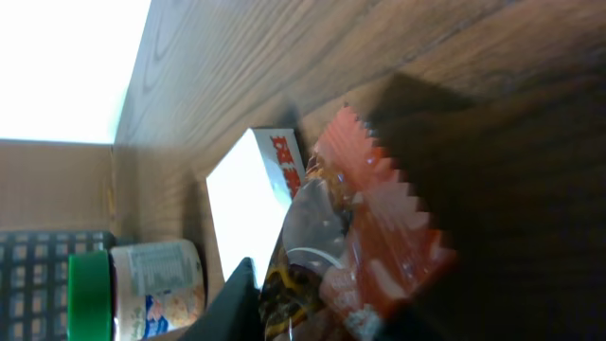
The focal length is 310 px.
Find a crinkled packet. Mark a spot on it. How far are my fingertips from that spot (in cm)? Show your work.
Where the fingertips would meet: at (299, 282), depth ≈ 9.5 cm
Crinkled packet: at (361, 252), depth ≈ 6.5 cm
Ahead = object depth − fingertip depth = 6.5 − 9.5 = -3.0 cm
Right of the fingertips ≈ 1.3 cm
Down from the fingertips ≈ -1.7 cm
Straight-line distance = √(ahead² + right² + down²) = √((-3.0)² + 1.3² + (-1.7)²) = 3.7 cm
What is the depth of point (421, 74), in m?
0.087
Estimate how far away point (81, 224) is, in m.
0.773
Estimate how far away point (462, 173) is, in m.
0.077
